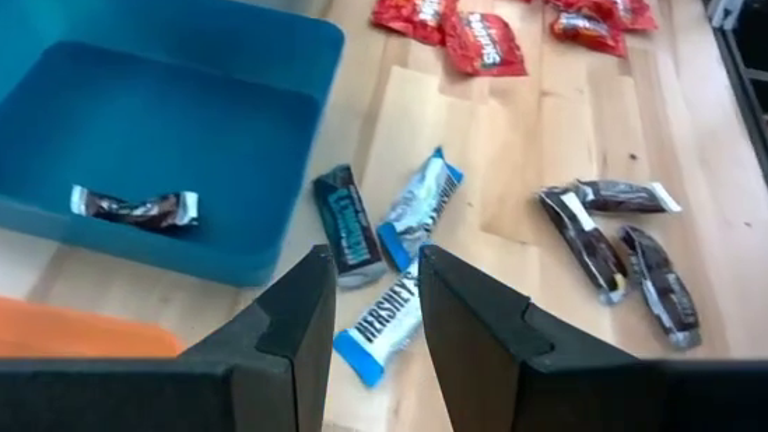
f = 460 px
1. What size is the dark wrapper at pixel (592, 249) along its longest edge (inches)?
3.3 inches
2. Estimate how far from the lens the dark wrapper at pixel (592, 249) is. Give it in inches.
12.0 inches
